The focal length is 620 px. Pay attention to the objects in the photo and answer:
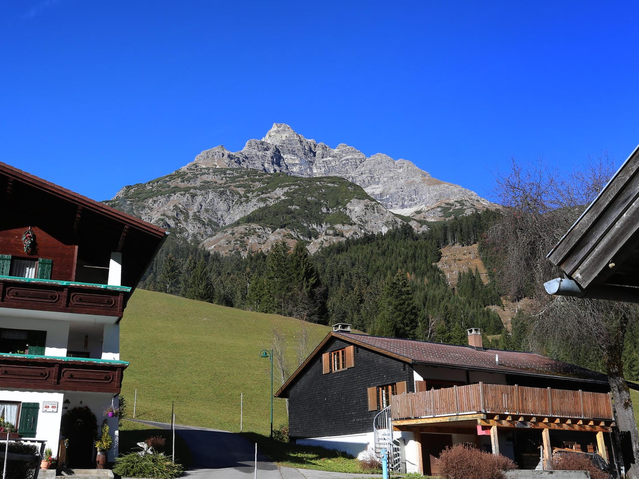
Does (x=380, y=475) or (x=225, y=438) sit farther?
(x=225, y=438)

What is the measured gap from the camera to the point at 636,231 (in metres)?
4.17

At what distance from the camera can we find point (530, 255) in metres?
30.4

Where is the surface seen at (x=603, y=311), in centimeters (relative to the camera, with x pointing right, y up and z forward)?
(1283, -328, 2861)

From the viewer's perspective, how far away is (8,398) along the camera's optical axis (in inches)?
832

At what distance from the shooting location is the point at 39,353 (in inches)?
917

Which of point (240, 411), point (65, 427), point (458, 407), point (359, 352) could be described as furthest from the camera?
point (240, 411)

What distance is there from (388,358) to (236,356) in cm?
4547

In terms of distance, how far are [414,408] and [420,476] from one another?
3.85 m

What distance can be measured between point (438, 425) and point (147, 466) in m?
13.6

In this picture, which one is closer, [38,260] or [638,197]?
[638,197]

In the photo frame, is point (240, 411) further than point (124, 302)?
Yes

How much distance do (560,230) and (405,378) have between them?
400 inches

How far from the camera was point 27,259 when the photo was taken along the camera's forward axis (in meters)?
24.2

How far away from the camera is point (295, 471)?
25.7 m

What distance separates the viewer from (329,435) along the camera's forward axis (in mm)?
36641

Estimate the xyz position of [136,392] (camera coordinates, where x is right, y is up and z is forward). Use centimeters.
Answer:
(-1647, -1372, 5514)

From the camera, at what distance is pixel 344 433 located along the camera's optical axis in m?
35.2

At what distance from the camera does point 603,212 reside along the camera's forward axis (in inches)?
170

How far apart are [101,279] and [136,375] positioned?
128ft

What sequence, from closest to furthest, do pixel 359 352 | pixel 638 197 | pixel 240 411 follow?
pixel 638 197, pixel 359 352, pixel 240 411

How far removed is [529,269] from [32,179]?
2268 cm

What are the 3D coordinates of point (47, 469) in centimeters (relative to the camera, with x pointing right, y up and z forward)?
(-866, -731, 1943)
